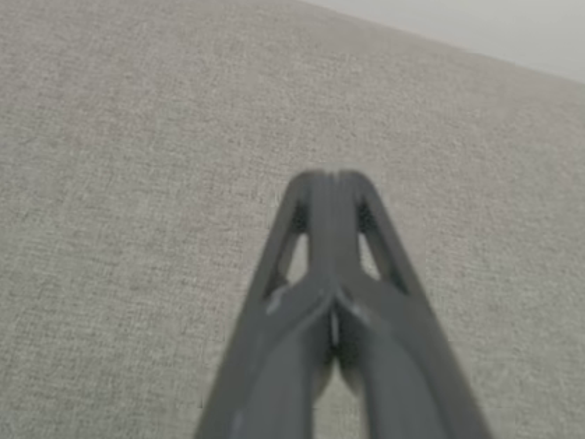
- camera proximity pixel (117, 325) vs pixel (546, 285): pixel (117, 325)
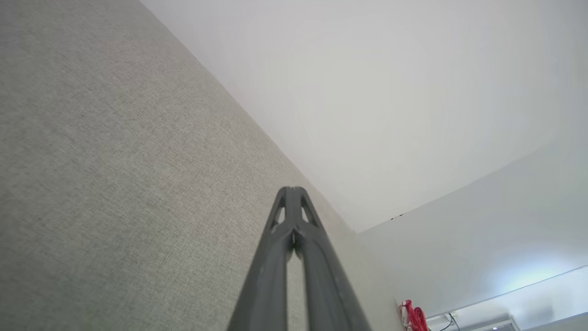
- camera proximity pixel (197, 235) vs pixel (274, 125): pixel (197, 235)
